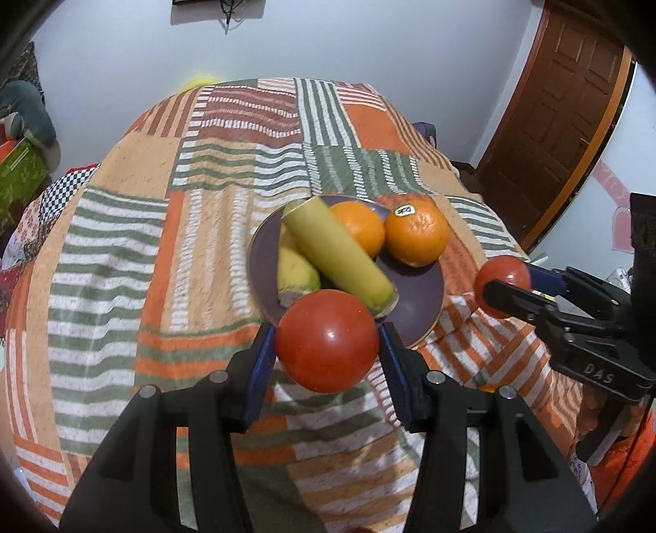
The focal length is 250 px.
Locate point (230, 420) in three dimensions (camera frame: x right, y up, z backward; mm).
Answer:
(-30, -47, -62)

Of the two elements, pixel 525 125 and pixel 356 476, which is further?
pixel 525 125

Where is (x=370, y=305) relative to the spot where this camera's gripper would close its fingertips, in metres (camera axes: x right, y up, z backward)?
(0.034, 0.002, -0.069)

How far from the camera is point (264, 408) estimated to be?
0.15 m

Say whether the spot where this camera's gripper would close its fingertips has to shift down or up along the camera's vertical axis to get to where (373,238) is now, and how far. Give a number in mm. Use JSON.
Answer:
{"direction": "up", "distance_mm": 59}

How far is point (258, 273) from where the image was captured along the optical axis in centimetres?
21.2

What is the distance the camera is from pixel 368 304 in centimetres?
19.9

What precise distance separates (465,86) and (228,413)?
201.5 cm

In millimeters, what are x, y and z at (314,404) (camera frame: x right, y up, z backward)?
(-10, -97, -158)

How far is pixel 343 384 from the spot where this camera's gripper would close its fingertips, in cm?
3.4

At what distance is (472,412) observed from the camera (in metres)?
0.06

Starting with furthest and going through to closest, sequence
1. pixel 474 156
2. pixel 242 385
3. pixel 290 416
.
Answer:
1. pixel 474 156
2. pixel 290 416
3. pixel 242 385

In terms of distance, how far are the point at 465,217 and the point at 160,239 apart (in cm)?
41.7

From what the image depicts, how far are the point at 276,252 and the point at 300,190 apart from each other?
0.361ft

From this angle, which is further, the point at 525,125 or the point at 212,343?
the point at 525,125

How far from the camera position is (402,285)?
0.803 ft

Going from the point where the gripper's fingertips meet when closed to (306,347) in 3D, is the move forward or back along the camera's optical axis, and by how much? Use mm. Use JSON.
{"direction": "back", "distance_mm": 31}

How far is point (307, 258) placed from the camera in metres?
0.20

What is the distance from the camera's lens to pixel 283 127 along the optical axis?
0.40 metres

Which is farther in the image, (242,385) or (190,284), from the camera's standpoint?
(190,284)

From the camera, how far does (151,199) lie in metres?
0.25

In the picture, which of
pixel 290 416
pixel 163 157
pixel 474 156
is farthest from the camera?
pixel 474 156

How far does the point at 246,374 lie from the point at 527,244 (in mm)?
1462

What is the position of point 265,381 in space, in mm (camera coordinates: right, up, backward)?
(-25, -47, -92)

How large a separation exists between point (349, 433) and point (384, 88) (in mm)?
1550

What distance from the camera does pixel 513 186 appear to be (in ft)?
5.15

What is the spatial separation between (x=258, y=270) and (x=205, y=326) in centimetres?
6.7
